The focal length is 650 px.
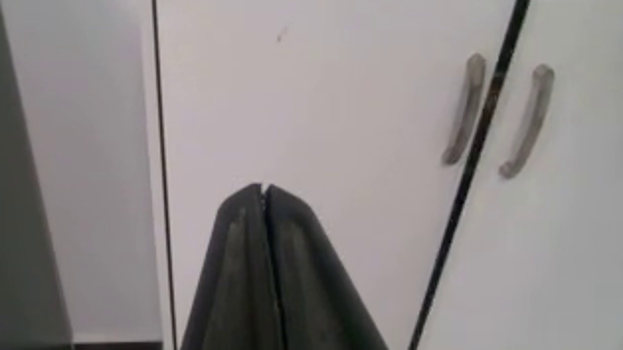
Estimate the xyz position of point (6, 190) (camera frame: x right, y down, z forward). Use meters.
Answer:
(-0.316, 0.015, 0.635)

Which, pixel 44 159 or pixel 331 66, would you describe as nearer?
pixel 331 66

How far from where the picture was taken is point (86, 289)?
88.5 centimetres

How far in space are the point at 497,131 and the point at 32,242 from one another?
531 mm

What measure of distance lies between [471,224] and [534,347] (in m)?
0.190

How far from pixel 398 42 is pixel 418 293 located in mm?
248

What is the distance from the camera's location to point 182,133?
460mm

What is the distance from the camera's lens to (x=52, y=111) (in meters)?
0.717

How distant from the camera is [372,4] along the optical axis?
0.432 m

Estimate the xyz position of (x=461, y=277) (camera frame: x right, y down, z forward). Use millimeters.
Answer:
(130, 92, 591)

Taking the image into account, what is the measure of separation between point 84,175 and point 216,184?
35.1 cm

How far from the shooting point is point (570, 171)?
53.4 cm

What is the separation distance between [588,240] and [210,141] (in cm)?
33.4

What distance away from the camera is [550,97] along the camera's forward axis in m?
0.488

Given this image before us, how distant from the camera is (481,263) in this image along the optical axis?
583 millimetres

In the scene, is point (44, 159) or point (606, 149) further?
point (44, 159)

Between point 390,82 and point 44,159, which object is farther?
point 44,159

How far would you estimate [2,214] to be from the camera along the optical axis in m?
0.625

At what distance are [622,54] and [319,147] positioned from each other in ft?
0.690

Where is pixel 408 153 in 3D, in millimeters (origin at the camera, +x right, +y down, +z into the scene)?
(70, -15, 503)

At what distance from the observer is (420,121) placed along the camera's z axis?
19.22 inches
